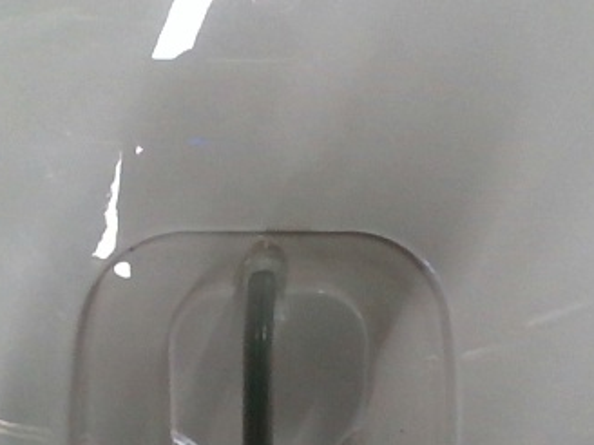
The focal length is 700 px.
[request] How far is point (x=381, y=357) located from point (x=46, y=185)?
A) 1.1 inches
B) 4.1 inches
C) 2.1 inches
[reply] B)
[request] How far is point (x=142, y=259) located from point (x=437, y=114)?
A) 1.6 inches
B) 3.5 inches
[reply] B)
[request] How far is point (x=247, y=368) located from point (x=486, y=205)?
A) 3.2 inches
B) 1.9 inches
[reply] A)
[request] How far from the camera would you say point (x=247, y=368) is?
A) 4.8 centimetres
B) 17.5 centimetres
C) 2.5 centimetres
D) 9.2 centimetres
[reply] B)
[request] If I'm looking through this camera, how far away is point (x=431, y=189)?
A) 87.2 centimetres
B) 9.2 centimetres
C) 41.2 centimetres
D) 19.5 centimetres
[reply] D)
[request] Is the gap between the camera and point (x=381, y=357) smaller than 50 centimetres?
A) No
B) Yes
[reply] B)
